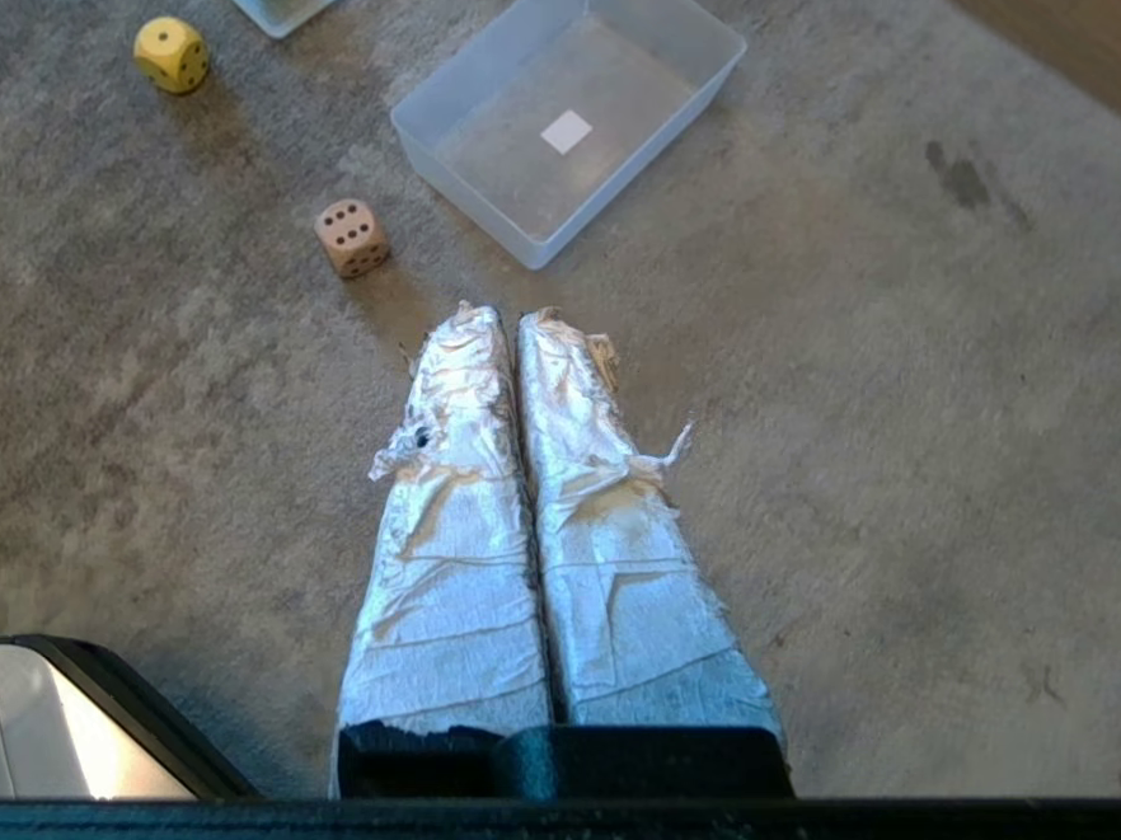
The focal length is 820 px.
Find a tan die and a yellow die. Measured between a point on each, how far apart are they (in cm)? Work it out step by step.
Tan die: at (353, 237), depth ≈ 68.0 cm
Yellow die: at (173, 56), depth ≈ 74.1 cm
Difference across the image ≈ 24.6 cm
Depth difference = 74.1 - 68.0 = 6.1 cm
Distance = √(difference across the image² + depth difference²) = √(24.6² + 6.1²) = 25.3 cm
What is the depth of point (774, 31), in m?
0.78
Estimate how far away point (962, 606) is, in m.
0.63
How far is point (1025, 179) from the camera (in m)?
0.73
